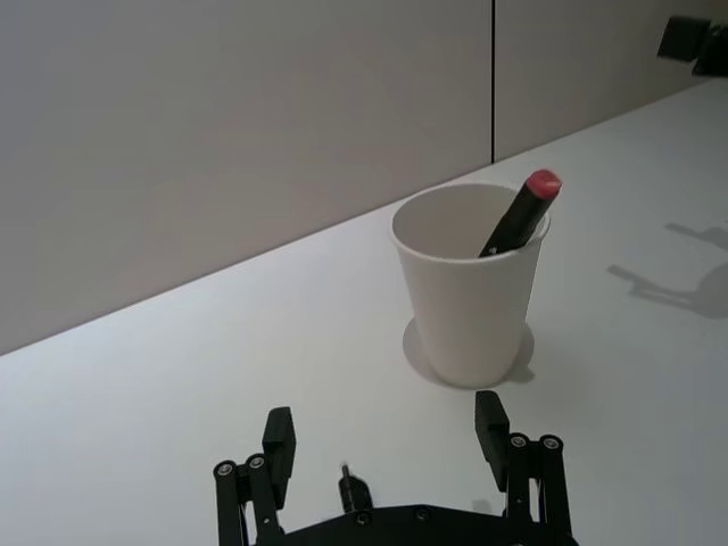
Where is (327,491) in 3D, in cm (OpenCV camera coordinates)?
(-2.2, 12.7, 25.0)

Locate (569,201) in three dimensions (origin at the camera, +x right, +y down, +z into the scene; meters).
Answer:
(0.210, -0.066, 0.461)

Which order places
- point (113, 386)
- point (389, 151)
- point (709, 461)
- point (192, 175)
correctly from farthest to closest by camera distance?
point (389, 151), point (192, 175), point (113, 386), point (709, 461)

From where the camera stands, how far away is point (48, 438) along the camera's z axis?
0.304 m

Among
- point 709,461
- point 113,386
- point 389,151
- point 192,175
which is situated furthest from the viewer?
point 389,151

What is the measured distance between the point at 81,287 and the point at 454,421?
0.343m

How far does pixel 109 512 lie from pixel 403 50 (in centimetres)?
43.7

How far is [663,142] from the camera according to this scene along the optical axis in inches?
21.42

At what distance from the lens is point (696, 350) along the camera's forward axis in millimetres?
296

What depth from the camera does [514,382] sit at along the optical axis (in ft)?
0.953

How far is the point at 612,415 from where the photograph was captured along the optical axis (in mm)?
266

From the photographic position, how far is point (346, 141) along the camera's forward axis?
455 millimetres

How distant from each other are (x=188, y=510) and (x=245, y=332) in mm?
145

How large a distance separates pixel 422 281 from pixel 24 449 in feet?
0.957

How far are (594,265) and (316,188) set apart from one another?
0.891 feet

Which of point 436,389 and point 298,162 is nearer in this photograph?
point 436,389

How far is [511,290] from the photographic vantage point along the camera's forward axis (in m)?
0.235

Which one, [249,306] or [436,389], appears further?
[249,306]

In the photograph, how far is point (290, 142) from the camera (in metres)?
0.429

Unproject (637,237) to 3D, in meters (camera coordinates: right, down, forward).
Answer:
(0.245, -0.026, 0.401)

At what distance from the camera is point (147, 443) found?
29.1 centimetres

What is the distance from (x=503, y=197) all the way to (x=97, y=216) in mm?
331

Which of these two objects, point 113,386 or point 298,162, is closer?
point 113,386
